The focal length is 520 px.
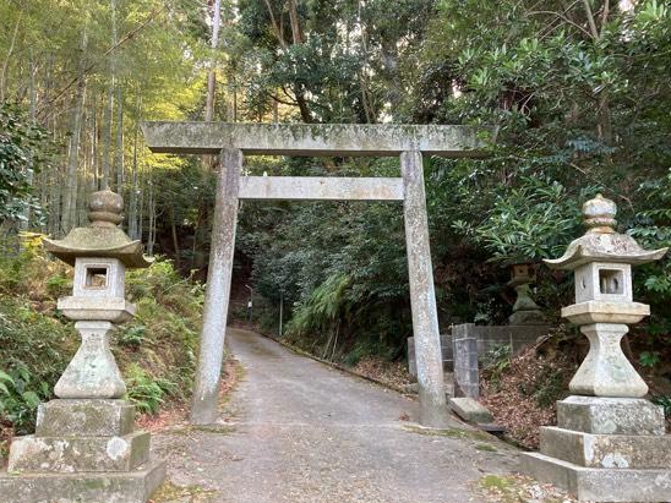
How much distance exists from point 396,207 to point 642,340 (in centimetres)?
447

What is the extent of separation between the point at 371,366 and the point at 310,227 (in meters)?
4.56

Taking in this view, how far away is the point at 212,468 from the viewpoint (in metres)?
4.33

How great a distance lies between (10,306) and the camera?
576 centimetres

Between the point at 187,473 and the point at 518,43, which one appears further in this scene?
the point at 518,43

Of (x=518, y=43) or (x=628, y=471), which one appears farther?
(x=518, y=43)

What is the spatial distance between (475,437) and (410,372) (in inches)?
154

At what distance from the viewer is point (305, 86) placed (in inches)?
510

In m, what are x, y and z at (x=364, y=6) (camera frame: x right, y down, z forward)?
(0.66, -5.70, 12.23)

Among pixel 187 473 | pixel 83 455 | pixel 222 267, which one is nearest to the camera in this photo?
pixel 83 455

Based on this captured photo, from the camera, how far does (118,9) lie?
29.0ft

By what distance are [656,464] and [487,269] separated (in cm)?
594

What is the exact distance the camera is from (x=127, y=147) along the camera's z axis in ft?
46.9

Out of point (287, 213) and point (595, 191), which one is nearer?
point (595, 191)

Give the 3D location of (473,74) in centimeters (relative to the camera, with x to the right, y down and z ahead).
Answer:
(150, -193, 573)

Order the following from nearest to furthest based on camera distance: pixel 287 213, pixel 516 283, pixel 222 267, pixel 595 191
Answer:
pixel 595 191 < pixel 222 267 < pixel 516 283 < pixel 287 213

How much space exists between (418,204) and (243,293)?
75.4 ft

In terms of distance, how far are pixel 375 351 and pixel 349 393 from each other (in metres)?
2.91

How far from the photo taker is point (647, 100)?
5215mm

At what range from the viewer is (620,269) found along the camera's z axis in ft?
13.3

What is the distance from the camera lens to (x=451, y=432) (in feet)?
18.6

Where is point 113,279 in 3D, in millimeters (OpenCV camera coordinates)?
(-1691, 215, 3882)

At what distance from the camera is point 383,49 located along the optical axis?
1245cm
